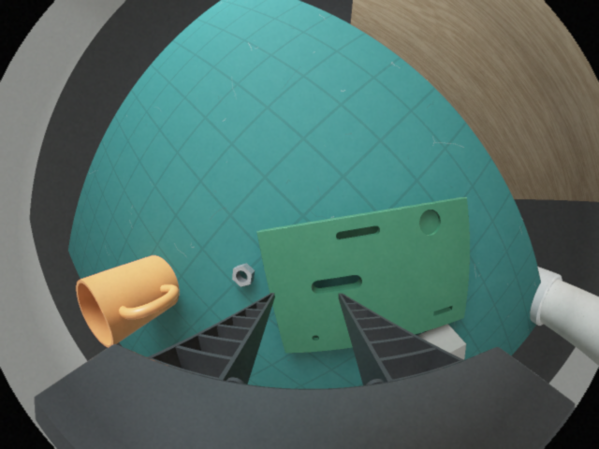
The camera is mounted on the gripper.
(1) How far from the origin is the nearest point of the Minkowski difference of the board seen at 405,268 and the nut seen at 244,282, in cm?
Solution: 1.5 centimetres
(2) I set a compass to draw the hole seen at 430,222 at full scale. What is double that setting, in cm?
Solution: 2.3 centimetres
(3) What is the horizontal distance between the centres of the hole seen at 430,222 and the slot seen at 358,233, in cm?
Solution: 6.9 centimetres
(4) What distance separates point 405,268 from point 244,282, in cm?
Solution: 15.1 centimetres
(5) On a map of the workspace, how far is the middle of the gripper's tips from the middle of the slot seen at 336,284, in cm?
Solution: 2.4 centimetres
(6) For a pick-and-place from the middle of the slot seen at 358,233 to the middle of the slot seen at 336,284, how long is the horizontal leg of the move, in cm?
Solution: 4.9 centimetres
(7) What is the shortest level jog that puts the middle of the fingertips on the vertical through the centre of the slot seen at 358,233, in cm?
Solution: 5.9 centimetres
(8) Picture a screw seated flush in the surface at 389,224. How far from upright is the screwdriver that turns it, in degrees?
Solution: 0 degrees
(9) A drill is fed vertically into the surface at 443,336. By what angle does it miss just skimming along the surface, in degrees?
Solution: 0 degrees
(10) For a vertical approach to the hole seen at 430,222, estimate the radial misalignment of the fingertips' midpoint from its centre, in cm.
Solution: 12.1 centimetres
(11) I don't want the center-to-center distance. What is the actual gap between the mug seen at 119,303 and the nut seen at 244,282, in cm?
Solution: 5.9 centimetres
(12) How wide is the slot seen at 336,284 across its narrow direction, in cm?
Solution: 1.4 centimetres
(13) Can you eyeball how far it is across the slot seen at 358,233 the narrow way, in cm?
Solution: 0.8 centimetres
